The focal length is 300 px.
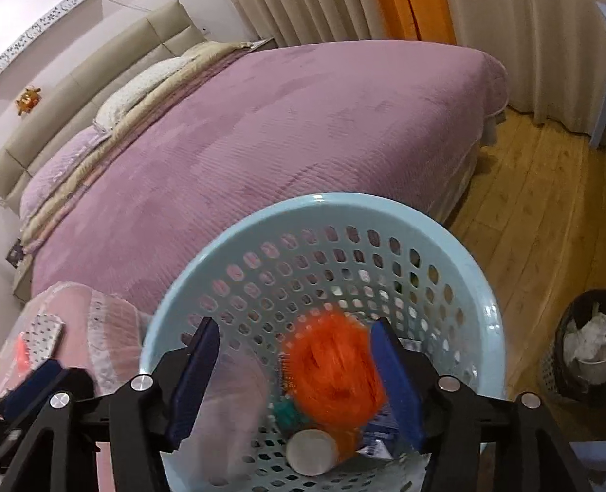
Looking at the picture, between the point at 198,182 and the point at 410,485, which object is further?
the point at 198,182

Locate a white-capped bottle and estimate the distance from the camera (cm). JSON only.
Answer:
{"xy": [310, 452], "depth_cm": 24.6}

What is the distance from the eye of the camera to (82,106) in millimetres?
1428

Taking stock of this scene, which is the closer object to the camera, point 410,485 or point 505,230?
point 410,485

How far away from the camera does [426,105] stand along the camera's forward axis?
585 millimetres

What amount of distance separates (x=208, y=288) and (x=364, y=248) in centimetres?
14.6

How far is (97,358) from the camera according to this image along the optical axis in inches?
8.57

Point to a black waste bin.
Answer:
(595, 345)

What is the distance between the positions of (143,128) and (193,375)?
5.196 feet

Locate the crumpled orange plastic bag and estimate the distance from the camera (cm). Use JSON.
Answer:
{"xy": [332, 369], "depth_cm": 24.3}

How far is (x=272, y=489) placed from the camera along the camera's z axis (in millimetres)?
183

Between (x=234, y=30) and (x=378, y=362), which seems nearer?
(x=378, y=362)

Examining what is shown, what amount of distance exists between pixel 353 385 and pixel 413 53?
36.84 inches

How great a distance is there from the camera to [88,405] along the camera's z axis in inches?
2.45

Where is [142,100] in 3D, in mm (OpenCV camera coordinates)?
(-857, -787, 1307)

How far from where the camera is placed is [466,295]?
161mm

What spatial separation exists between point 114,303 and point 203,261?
0.171m

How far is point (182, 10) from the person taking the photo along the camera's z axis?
157.3 centimetres

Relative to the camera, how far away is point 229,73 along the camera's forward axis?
1.304 metres

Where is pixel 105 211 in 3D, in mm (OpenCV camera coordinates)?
(-703, -128, 900)
